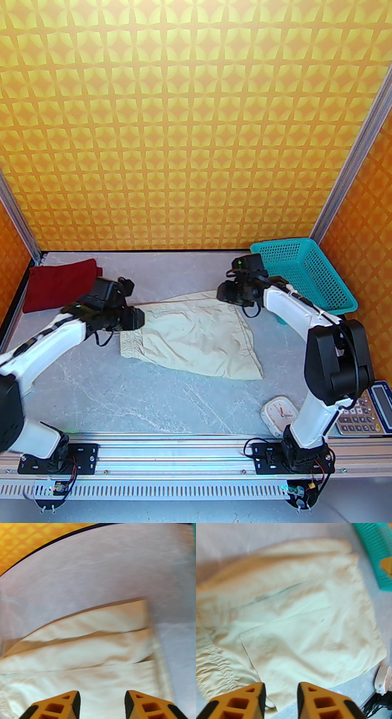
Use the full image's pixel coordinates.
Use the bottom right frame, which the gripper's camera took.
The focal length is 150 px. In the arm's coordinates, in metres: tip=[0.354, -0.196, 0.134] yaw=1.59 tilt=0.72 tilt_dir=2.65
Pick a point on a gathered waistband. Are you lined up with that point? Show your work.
Gathered waistband: at (203, 652)
Going straight down, the gripper lands at: (237, 655)
Error right in the image ≈ -0.049 m
Error up in the image ≈ 0.003 m
Image right, in the arm's axes = (cos(yaw), sin(yaw)) = (cos(1.59), sin(1.59)) = (-0.019, 1.000)
Image up, in the arm's axes = (-sin(yaw), cos(yaw)) = (-1.000, -0.019)
Move = error right * image right + error up * image up = -0.049 * (-0.019, 1.000) + 0.003 * (-1.000, -0.019) = (-0.002, -0.049) m
Target = tip + move = (0.354, -0.196) + (-0.002, -0.049) = (0.352, -0.245) m
Distance to move = sqrt((-0.002)^2 + (-0.049)^2) = 0.049 m
Lined up (within 0.02 m)? 0.049 >= 0.02, so no
